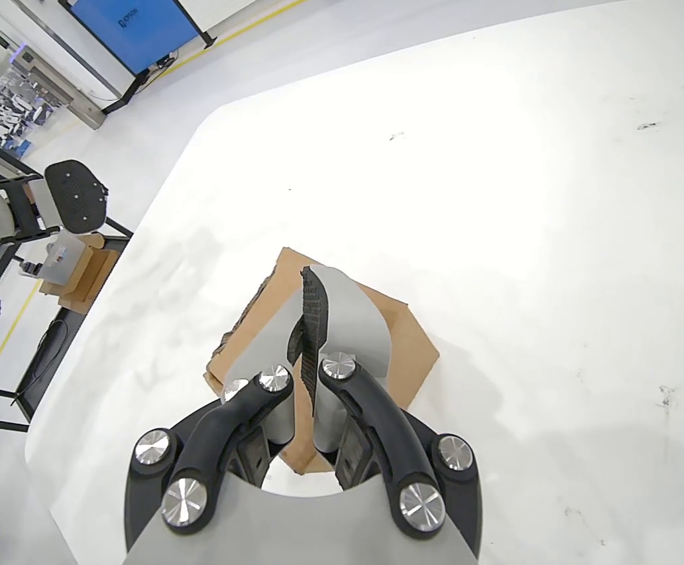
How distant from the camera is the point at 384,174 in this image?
280mm

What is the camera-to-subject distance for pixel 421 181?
25.9 centimetres

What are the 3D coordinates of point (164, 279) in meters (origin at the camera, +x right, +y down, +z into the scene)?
(-0.214, -0.002, 0.362)

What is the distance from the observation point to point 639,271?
0.168 metres

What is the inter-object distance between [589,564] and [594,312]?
114 mm

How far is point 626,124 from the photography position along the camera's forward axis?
205 mm

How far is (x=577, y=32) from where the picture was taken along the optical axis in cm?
25.6

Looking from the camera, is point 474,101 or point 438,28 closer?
point 474,101

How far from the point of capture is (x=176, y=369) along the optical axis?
0.286 meters

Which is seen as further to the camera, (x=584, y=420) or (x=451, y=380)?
(x=451, y=380)

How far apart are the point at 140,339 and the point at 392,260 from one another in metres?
0.284

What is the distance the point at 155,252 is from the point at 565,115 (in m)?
0.449

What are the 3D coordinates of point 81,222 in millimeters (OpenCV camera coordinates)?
(-212, -48, 240)

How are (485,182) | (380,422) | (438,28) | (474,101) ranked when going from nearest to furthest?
(380,422) < (485,182) < (474,101) < (438,28)

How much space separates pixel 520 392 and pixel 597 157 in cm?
15.8

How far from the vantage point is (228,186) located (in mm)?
390

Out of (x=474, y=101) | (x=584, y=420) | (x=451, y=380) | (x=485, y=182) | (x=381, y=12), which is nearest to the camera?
(x=584, y=420)

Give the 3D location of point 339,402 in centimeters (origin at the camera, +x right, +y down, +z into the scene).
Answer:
(-0.2, 3.0, 7.9)

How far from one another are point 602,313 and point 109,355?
17.75 inches

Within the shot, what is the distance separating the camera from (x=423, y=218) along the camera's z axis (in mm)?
243

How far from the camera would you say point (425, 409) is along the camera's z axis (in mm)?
183

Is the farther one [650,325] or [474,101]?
[474,101]

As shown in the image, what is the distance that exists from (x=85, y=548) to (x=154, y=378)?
151mm
